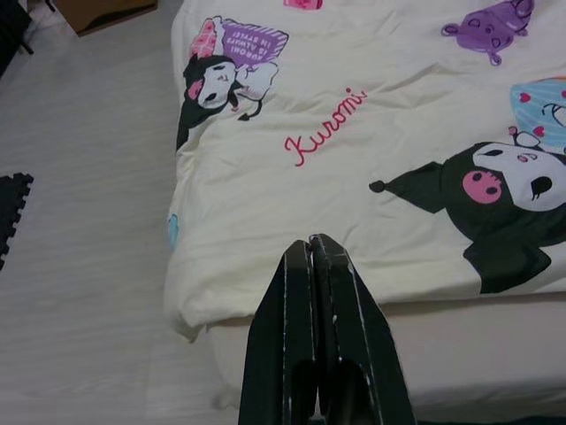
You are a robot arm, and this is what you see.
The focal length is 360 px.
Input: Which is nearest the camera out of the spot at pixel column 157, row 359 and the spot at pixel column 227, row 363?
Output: spot at pixel column 227, row 363
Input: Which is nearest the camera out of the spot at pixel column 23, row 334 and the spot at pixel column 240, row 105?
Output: spot at pixel column 240, row 105
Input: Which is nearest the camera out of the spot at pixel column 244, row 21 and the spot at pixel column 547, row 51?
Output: spot at pixel column 547, row 51
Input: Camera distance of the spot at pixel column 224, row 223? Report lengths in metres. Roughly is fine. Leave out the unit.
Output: 0.41
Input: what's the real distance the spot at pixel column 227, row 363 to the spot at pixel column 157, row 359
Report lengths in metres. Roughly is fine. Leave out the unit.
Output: 0.52
